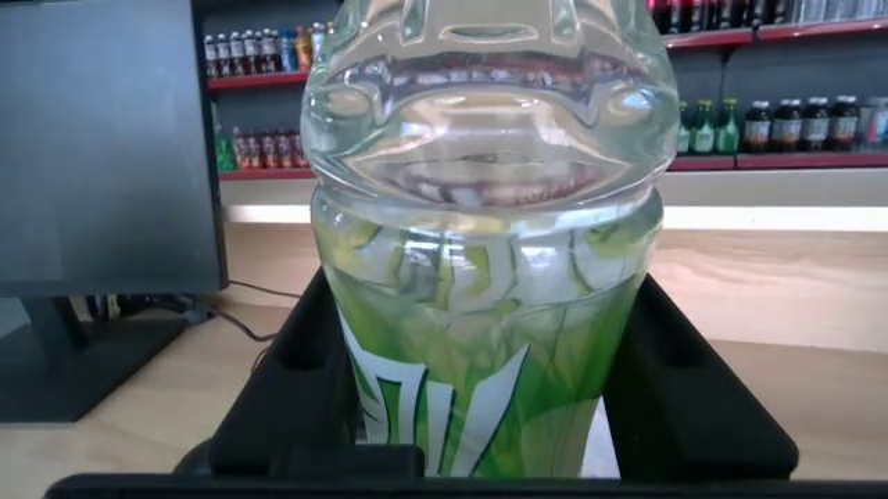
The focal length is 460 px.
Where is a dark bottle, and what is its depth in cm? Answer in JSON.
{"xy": [815, 117], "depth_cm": 146.3}
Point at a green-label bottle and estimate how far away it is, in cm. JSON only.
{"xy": [729, 130], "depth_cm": 155.7}
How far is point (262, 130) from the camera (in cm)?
186.7
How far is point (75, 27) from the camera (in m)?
0.404
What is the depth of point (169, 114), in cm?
40.4
